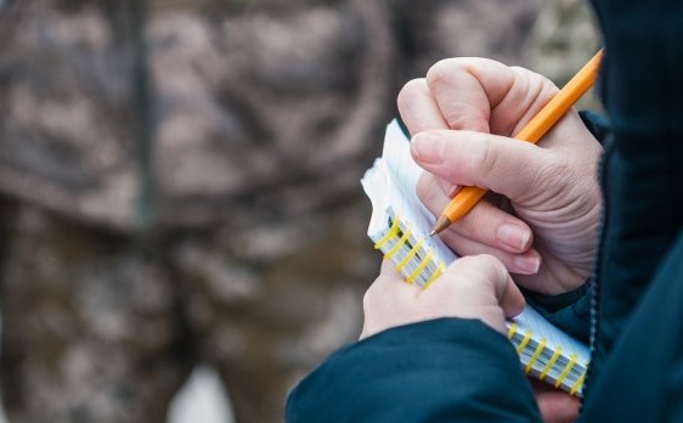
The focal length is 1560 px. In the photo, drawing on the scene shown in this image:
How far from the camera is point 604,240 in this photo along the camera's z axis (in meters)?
0.94

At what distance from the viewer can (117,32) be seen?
241cm

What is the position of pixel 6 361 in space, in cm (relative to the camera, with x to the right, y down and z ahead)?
(-56, 25, 265)

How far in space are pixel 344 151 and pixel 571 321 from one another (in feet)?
4.35

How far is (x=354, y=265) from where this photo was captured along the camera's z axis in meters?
2.51

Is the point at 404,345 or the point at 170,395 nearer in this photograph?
the point at 404,345

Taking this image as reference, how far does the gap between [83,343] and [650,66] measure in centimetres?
184

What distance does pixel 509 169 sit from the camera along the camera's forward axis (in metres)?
1.11

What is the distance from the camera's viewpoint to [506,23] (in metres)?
2.52

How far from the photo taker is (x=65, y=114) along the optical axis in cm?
242

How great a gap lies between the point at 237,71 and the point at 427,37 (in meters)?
0.32

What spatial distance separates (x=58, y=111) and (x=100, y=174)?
12 cm

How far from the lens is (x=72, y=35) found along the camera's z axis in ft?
7.94

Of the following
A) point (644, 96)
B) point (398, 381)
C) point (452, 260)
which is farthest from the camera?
point (452, 260)

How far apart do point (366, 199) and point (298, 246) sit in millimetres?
154

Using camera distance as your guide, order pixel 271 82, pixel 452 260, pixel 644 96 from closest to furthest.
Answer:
pixel 644 96
pixel 452 260
pixel 271 82

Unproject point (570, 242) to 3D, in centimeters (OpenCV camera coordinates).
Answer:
(18, 2, 119)

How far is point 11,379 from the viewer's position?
2661 mm

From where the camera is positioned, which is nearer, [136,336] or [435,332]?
[435,332]

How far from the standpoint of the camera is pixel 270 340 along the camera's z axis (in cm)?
246

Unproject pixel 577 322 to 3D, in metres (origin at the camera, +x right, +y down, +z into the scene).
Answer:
(0.18, 0.08, 1.16)

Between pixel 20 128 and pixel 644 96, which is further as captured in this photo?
pixel 20 128

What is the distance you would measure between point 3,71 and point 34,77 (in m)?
0.08
